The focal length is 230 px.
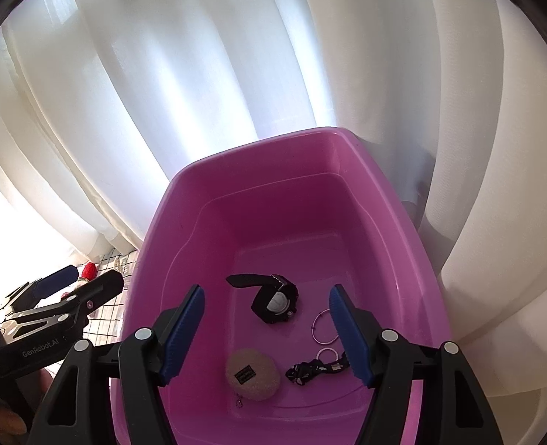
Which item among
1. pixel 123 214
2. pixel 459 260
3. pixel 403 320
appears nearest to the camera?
pixel 459 260

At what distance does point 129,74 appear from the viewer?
0.211 meters

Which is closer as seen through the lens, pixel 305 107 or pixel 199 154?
pixel 305 107

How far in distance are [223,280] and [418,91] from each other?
37.6cm

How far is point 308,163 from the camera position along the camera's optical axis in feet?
1.020

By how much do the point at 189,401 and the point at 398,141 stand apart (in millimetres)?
391

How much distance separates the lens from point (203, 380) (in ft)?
0.732

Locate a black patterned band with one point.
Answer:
(315, 368)

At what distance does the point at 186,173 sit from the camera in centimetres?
30.6

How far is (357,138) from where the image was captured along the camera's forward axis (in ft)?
0.809

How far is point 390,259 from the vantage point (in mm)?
178

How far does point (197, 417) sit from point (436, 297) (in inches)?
10.60

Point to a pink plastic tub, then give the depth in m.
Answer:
[162,220], 0.251 m

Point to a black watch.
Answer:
[275, 303]

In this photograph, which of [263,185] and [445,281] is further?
[263,185]

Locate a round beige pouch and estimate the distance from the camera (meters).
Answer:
(253, 372), 0.236 meters

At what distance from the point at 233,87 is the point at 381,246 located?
0.950 ft

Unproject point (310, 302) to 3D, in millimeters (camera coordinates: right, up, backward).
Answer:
(56, -118, -322)

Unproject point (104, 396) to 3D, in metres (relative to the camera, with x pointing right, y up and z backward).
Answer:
(-0.064, -0.064, -0.048)

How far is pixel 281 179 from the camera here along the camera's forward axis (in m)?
0.329

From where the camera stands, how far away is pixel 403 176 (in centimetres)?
26.8
